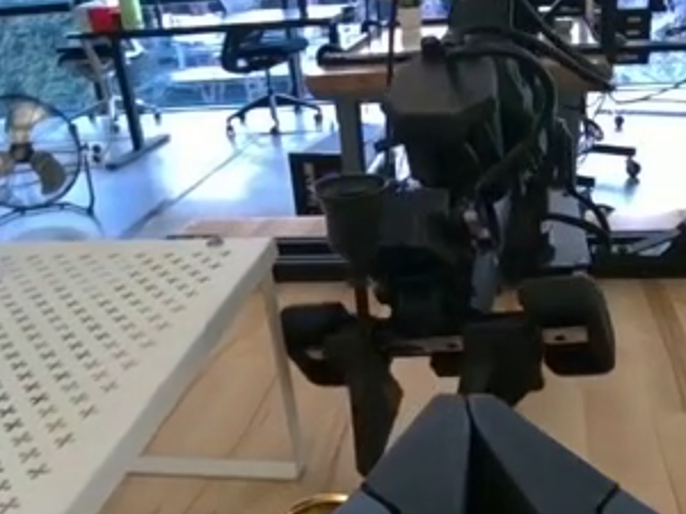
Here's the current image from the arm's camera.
Q: how far apart pixel [341, 65] and pixel [174, 284]
A. 69.4 inches
B. 48.1 inches
A: A.
Q: Compute the norm of the vector from pixel [152, 202] to pixel [636, 474].
A. 368.9 inches
B. 227.9 inches
C. 140.8 inches
A: C.
Q: How much is the distance from pixel [69, 151] to pixel [133, 300]?
A. 145.6 inches
B. 89.1 inches
A: A.
Q: What's the distance to pixel [296, 229] from the camera position?
A. 34.6 inches
B. 69.9 inches
C. 17.1 inches
A: A.
Q: Is it more than 7.7 inches from the camera to pixel [636, 474]?
A. Yes
B. No
A: A.
Q: Which is nearer in depth, pixel [152, 202] or pixel [341, 65]?
A. pixel [341, 65]
B. pixel [152, 202]
A: A.
Q: How far back from the lens is pixel [69, 151]?
A. 55.1 inches
B. 149.8 inches
C. 90.8 inches
D. 246.9 inches
A: B.
Q: Camera distance of pixel [133, 300]?
A. 14.2 inches
B. 8.5 inches
A: A.
